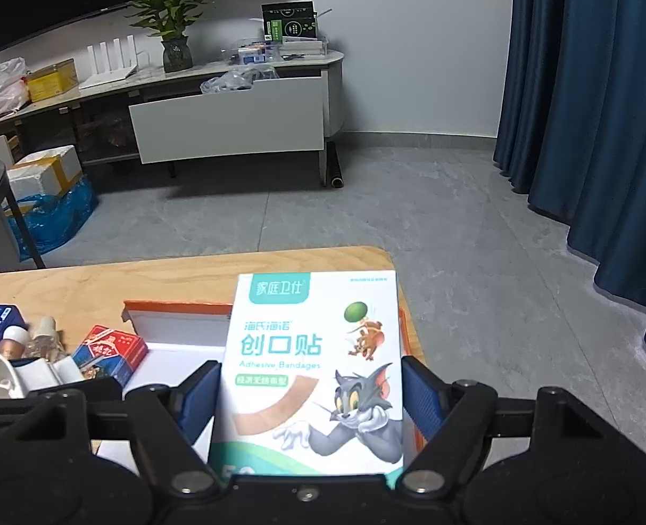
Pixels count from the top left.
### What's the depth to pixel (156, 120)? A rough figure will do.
~1073 mm

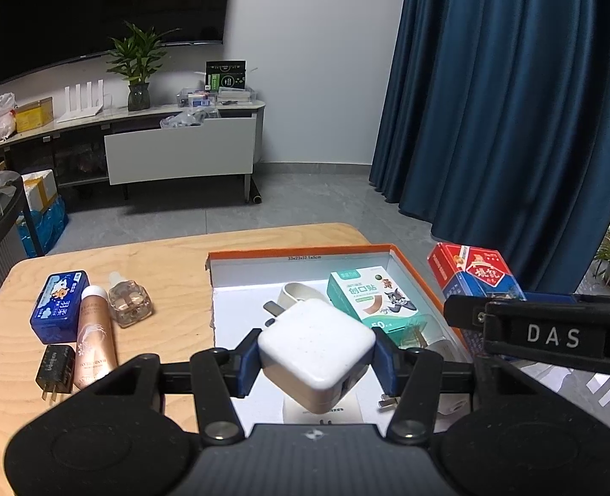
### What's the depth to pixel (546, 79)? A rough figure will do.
~691 mm

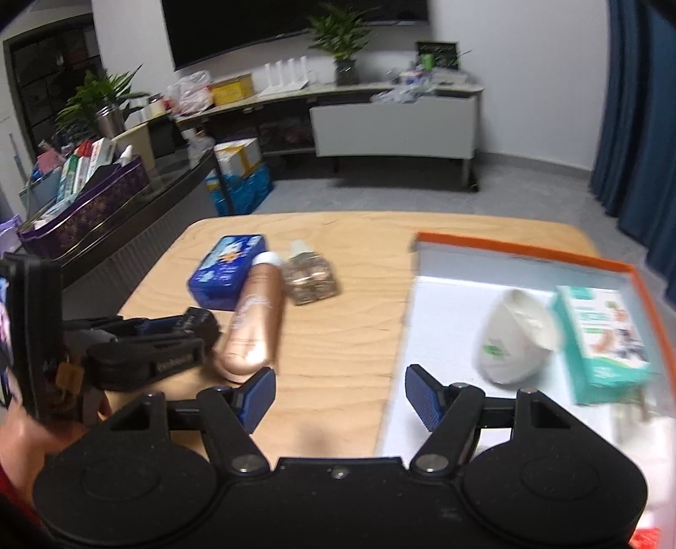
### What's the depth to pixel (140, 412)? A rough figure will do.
~71 mm

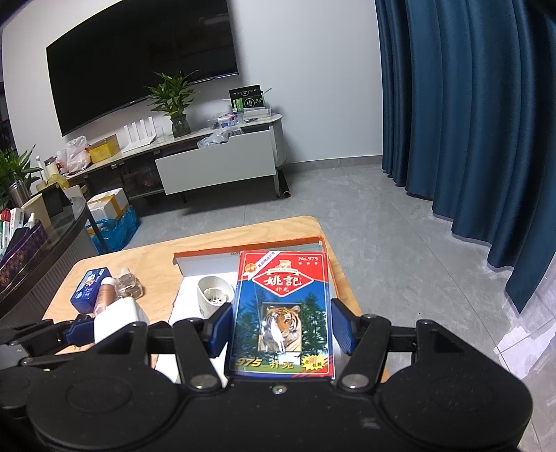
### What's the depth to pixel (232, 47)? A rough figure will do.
~1138 mm

